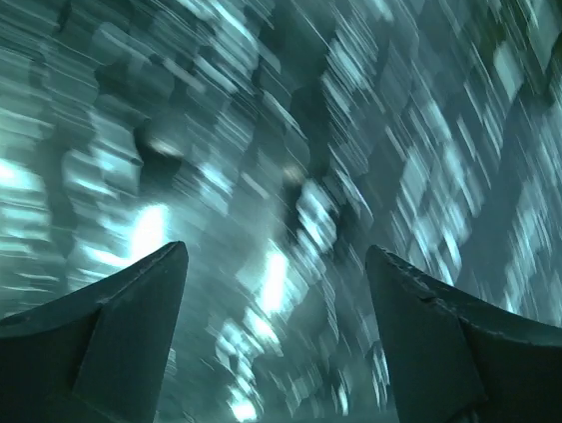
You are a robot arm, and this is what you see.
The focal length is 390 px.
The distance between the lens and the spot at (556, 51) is 0.412 m.
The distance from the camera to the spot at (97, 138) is 0.236 m.
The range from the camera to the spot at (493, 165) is 0.406 m.
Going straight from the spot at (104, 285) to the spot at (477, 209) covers 0.399 m.
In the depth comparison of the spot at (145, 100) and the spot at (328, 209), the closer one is the spot at (145, 100).
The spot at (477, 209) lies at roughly 0.408 m from the camera.
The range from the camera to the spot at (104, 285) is 0.102 m.
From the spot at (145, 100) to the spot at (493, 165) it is 0.350 m.
